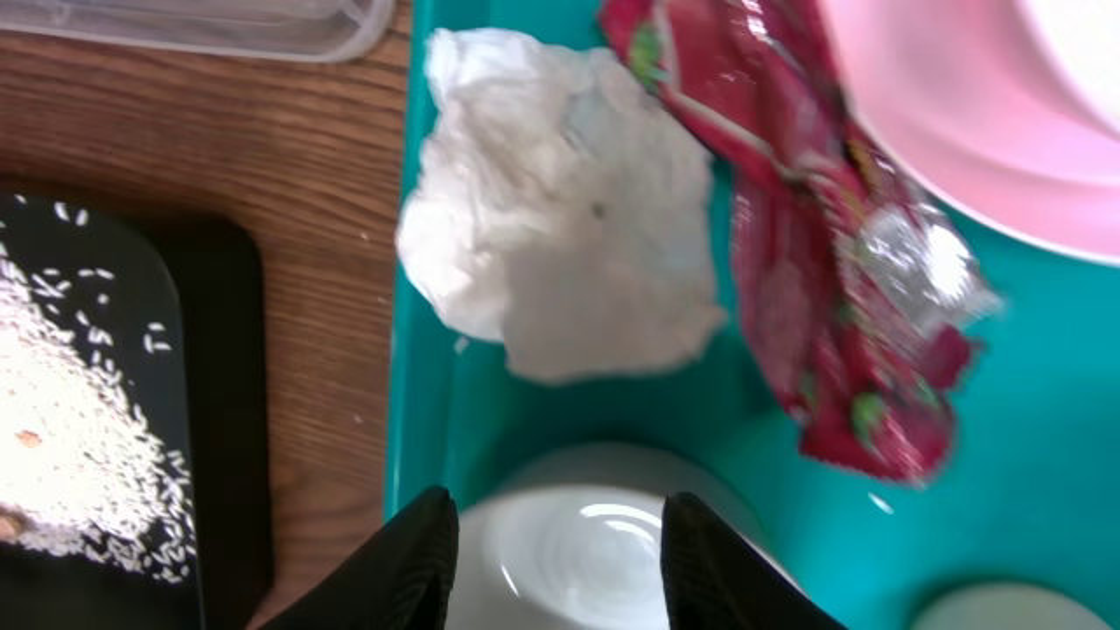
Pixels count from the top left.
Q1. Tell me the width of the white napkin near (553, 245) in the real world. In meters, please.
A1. 0.072 m.

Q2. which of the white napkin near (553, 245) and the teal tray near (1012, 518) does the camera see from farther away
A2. The teal tray.

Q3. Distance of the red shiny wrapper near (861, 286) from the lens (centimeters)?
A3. 11.2 cm.

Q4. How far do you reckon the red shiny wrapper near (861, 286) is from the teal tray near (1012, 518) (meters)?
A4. 0.113 m.

